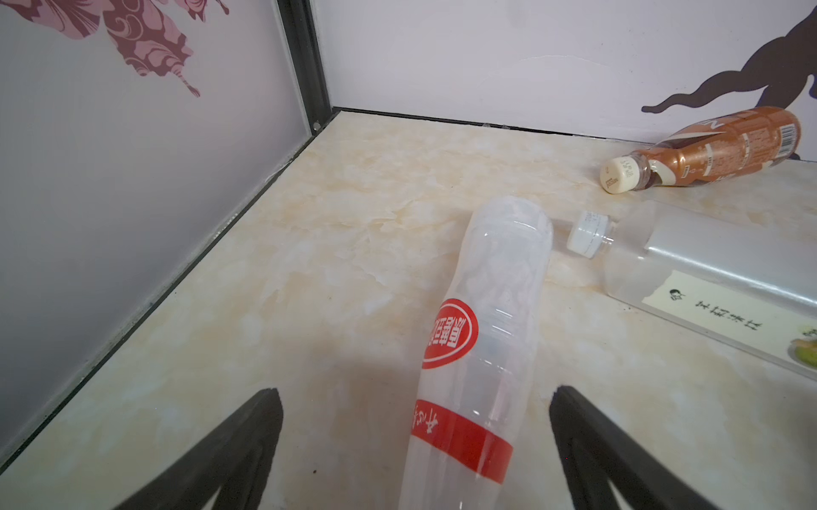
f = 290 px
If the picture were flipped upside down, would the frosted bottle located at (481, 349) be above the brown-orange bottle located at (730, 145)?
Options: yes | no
yes
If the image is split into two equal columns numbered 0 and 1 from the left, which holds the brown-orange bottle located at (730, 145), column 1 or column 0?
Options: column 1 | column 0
column 1
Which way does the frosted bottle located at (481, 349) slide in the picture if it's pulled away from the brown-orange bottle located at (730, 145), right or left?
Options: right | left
left
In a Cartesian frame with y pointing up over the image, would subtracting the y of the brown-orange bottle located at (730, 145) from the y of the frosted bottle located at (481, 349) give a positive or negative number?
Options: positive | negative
negative
